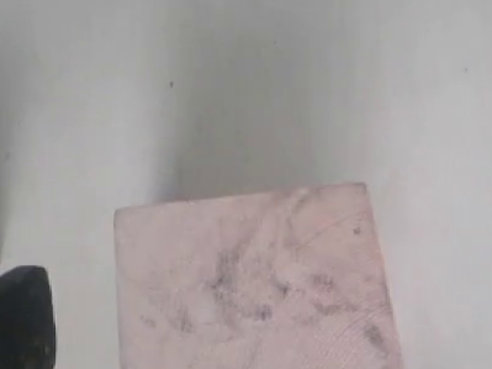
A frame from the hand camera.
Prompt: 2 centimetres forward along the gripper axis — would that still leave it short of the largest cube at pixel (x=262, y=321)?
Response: yes

